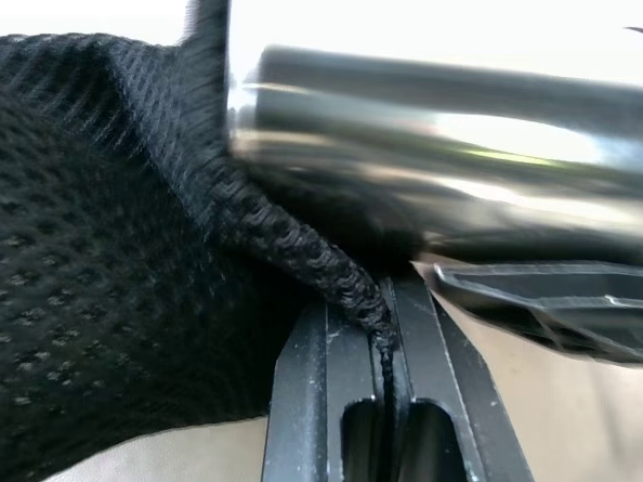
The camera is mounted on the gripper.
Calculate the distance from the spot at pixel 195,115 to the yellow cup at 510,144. This image doesn't seem to have a yellow cup in it.
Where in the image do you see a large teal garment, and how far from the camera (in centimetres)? The camera can't see the large teal garment from here.
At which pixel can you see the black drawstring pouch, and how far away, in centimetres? 86,252, 6.2 centimeters
